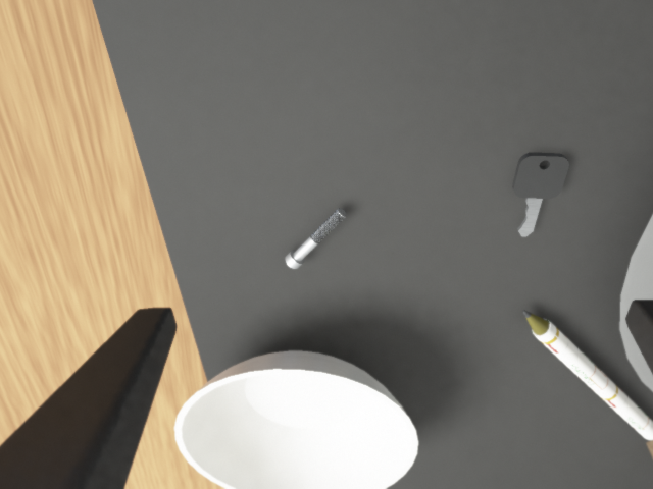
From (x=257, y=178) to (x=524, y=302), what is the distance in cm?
13.8

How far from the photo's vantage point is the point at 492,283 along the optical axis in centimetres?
24.2

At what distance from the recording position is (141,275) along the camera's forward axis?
10.13 inches

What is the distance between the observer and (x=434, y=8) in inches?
6.73

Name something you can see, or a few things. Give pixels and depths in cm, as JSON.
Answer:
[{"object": "pen", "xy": [591, 375], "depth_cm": 26.2}, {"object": "bolt", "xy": [314, 239], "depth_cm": 22.6}, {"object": "bowl", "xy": [296, 426], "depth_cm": 31.5}, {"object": "key", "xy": [538, 183], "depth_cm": 20.5}]

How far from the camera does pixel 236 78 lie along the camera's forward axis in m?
0.19

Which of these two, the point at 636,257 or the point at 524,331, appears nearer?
the point at 636,257

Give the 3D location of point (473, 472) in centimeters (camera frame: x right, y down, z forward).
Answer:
(9.8, 15.1, 34.4)

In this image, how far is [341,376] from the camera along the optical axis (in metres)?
0.23

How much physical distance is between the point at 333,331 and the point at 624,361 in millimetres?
155

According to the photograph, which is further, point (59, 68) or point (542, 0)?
point (59, 68)

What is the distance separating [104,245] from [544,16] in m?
0.20

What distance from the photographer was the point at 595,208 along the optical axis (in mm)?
213

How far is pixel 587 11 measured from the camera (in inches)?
6.59

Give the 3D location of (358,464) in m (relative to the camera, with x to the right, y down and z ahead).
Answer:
(0.019, 0.127, 0.305)

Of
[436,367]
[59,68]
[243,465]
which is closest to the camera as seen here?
[59,68]

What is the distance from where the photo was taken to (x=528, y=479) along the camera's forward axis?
34.6 centimetres

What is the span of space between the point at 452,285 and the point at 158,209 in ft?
0.45
